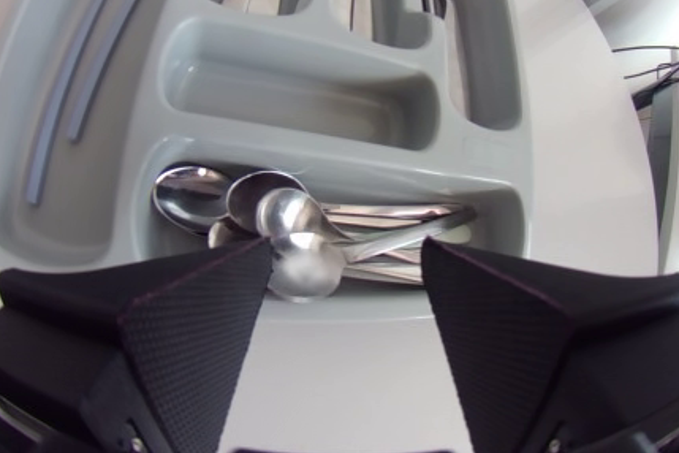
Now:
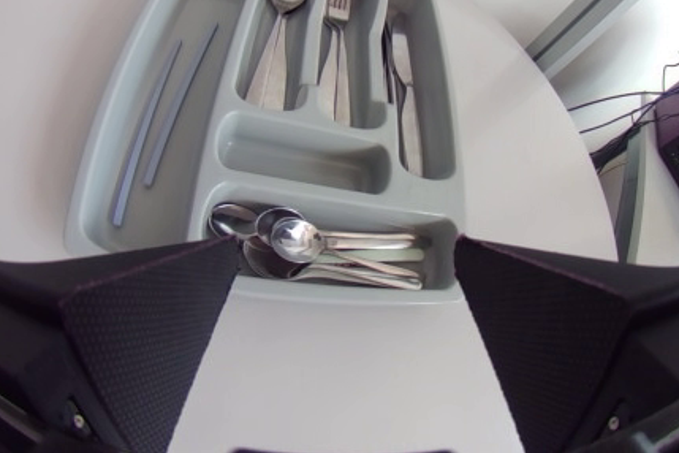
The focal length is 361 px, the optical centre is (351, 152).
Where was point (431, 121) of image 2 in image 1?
[482, 46]
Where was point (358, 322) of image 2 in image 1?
[380, 332]
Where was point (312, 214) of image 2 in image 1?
[316, 179]
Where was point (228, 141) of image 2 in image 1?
[188, 66]
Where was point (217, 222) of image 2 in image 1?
[162, 199]
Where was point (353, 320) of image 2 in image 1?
[373, 330]
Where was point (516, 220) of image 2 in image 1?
[570, 183]
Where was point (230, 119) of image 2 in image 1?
[188, 30]
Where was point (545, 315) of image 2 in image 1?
on the gripper
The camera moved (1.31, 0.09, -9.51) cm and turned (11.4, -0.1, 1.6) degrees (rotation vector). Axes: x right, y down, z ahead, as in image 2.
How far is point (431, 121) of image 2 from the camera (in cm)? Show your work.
In image 1: (482, 46)
Lens distortion: too large to triangulate
Depth by eye ≈ 33.3 cm
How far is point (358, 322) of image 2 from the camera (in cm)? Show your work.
In image 1: (380, 332)
Lens distortion: too large to triangulate
Depth by eye ≈ 24.6 cm
